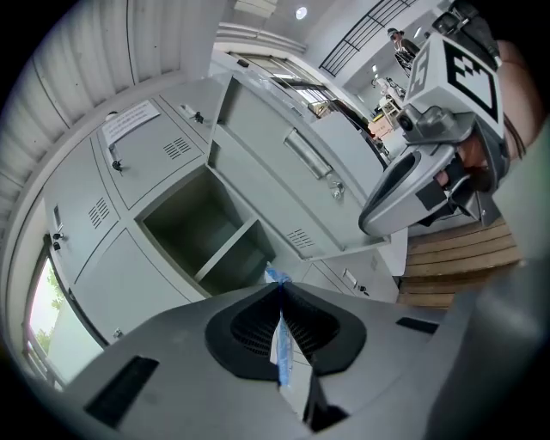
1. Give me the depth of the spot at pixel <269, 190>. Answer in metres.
0.278 m.
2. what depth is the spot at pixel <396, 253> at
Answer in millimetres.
552 mm.
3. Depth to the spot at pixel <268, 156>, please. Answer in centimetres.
23.8 cm.
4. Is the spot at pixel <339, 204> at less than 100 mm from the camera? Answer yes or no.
No.
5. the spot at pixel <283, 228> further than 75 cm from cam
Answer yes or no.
No.
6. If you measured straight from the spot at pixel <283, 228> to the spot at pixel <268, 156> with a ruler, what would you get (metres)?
0.194 m.
